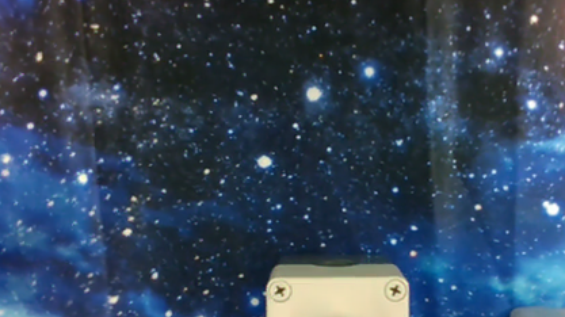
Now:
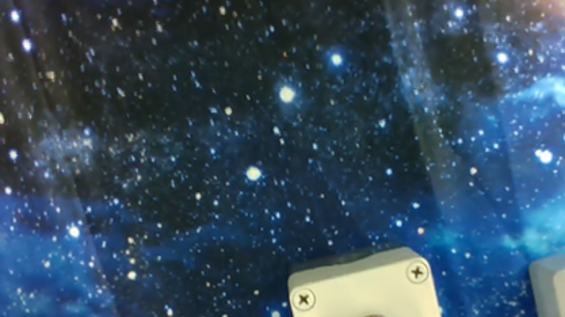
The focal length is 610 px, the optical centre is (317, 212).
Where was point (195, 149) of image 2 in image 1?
[215, 126]
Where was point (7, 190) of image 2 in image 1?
[29, 125]
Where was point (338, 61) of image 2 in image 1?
[370, 74]
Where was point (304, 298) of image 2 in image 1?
[280, 290]
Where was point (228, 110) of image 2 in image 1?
[254, 96]
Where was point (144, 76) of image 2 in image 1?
[182, 47]
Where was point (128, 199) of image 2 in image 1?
[140, 159]
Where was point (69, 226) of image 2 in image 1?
[79, 172]
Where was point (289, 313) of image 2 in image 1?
[264, 302]
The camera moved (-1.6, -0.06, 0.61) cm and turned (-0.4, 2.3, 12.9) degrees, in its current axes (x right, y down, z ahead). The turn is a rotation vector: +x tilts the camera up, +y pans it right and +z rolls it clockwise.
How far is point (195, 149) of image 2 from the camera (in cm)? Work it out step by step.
Same point in image 1: (215, 126)
Lens distortion: small
Corrected for the turn = (215, 126) rotated by (0.4, -2.3, -12.9) degrees = (172, 149)
Shift in x = 172 - 195 = -23 px
Pixels from centre = 172 - 317 = -145 px
Depth = (focal length * move right - pixels from centre * move ahead) / shift = (610 * (-1.6) - (-145) * 0.61) / (-23) = (-976 - (-88.45)) / (-23) = -887.55 / (-23) = 38.6 cm
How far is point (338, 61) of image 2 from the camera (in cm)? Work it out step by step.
Same point in image 1: (370, 74)
Lens distortion: small
Corrected for the turn = (370, 74) rotated by (0.4, -2.3, -12.9) degrees = (313, 64)
Shift in x = 313 - 338 = -25 px
Pixels from centre = 313 - 317 = -4 px
Depth = (focal length * move right - pixels from centre * move ahead) / shift = (610 * (-1.6) - (-4) * 0.61) / (-25) = (-976 - (-2.44)) / (-25) = -973.56 / (-25) = 38.9 cm
